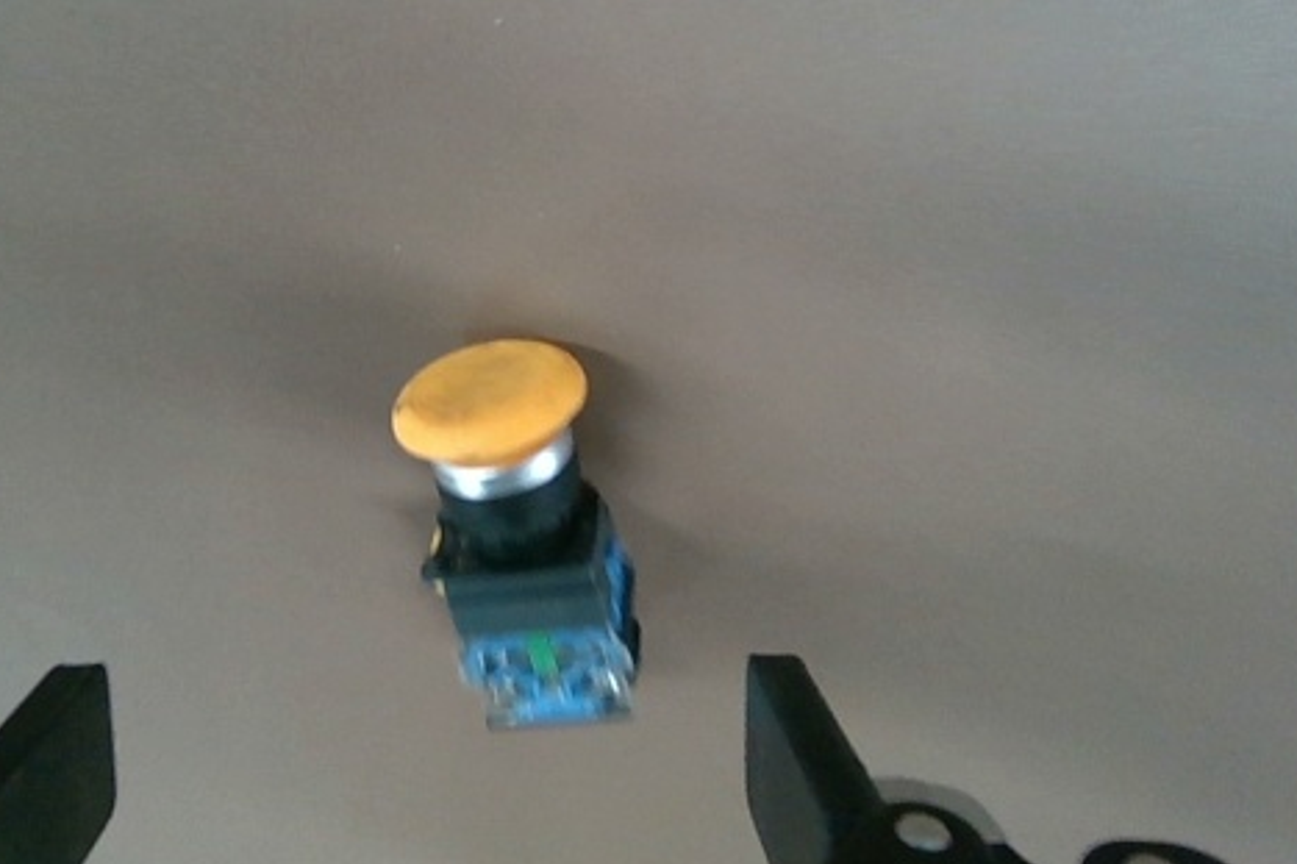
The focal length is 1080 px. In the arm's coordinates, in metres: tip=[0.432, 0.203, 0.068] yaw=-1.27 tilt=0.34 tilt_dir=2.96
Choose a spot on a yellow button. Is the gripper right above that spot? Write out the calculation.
Yellow button: at (490, 401)
Where the gripper would land: (491, 496)
Offset right in the image ≈ -0.001 m
Offset up in the image ≈ 0.017 m
Image right, in the arm's axes = (cos(yaw), sin(yaw)) = (cos(-1.27), sin(-1.27)) = (0.296, -0.955)
Image up, in the arm's axes = (-sin(yaw), cos(yaw)) = (0.955, 0.296)
Move = offset right × image right + offset up × image up = -0.001 × (0.296, -0.955) + 0.017 × (0.955, 0.296) = (0.016, 0.006) m
Target = tip + move = (0.432, 0.203) + (0.016, 0.006) = (0.448, 0.209) m
Length of the move = √(0.016² + 0.006²) = 0.017 m
Lined up (within 0.02 m)? 0.017 < 0.02, so yes
